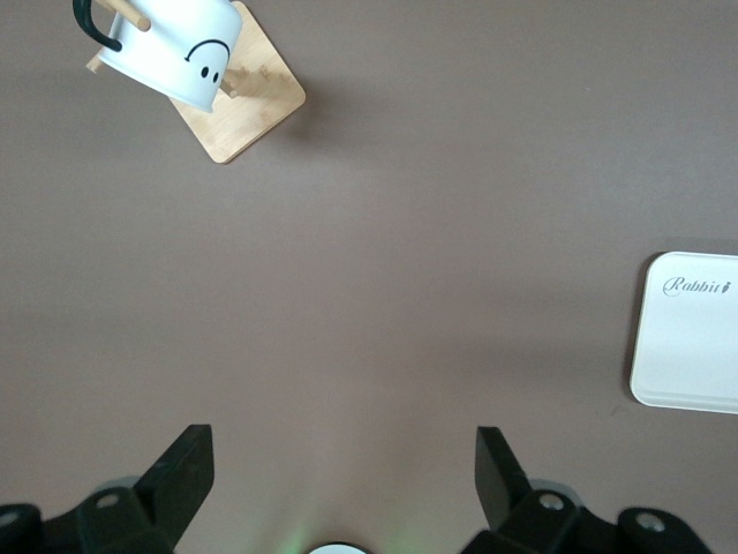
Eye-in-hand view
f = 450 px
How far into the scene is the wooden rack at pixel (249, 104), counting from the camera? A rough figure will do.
616 millimetres
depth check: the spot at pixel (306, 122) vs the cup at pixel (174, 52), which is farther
the spot at pixel (306, 122)
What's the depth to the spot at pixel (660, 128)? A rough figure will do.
590 millimetres
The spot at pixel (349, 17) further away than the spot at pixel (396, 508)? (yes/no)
no
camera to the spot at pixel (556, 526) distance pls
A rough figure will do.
96 millimetres
